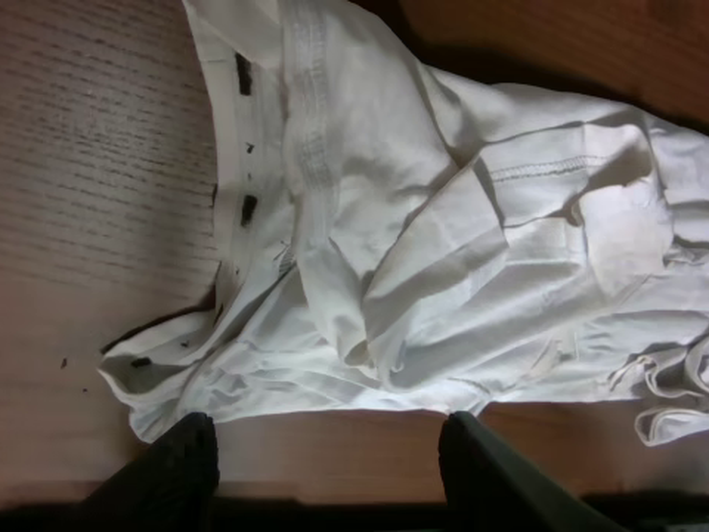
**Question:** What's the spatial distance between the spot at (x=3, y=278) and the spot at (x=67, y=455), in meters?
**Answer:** 0.137 meters

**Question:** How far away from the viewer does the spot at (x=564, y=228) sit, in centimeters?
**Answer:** 23.3 centimeters

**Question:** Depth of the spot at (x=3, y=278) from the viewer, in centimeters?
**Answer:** 19.8 centimeters

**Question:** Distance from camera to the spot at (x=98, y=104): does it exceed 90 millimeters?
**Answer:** yes

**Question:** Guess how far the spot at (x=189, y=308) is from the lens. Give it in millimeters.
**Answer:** 231 millimeters

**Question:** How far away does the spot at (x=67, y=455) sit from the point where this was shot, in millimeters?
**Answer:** 278 millimeters

